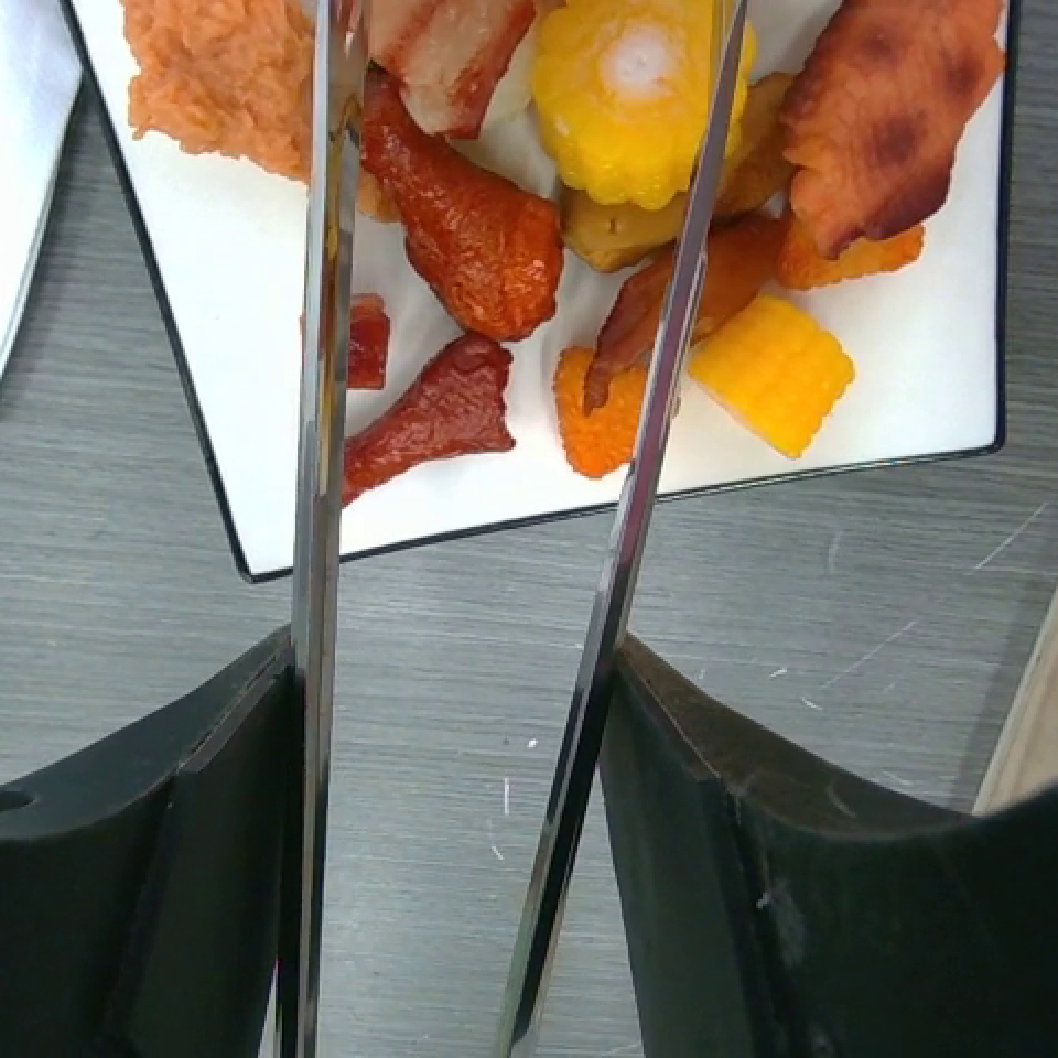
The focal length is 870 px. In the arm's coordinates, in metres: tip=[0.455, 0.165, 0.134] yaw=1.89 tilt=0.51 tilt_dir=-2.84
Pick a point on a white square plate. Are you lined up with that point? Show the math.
White square plate: at (221, 225)
Spot straight below the gripper: (456, 476)
Gap right in the image ~ -0.059 m
Gap up in the image ~ 0.067 m
Image right, in the arm's axes = (cos(yaw), sin(yaw)) = (cos(1.89), sin(1.89)) = (-0.314, 0.949)
Image up, in the arm's axes = (-sin(yaw), cos(yaw)) = (-0.949, -0.314)
Move = gap right * image right + gap up * image up = -0.059 * (-0.314, 0.949) + 0.067 * (-0.949, -0.314) = (-0.045, -0.077) m
Target = tip + move = (0.455, 0.165) + (-0.045, -0.077) = (0.410, 0.088) m
Length of the move = sqrt((-0.045)**2 + (-0.077)**2) = 0.089 m
Lined up (within 0.02 m)? 0.089 >= 0.02, so no
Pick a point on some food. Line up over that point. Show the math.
Food: at (898, 76)
Spot straight below the gripper: (456, 476)
Gap right in the image ~ 0.094 m
Gap up in the image ~ 0.097 m
Image right, in the arm's axes = (cos(yaw), sin(yaw)) = (cos(1.89), sin(1.89)) = (-0.314, 0.949)
Image up, in the arm's axes = (-sin(yaw), cos(yaw)) = (-0.949, -0.314)
Move = gap right * image right + gap up * image up = 0.094 * (-0.314, 0.949) + 0.097 * (-0.949, -0.314) = (-0.122, 0.059) m
Target = tip + move = (0.455, 0.165) + (-0.122, 0.059) = (0.333, 0.224) m
Length of the move = sqrt((-0.122)**2 + 0.059**2) = 0.136 m
Lined up before the move (within 0.02 m)? 0.136 >= 0.02, so no
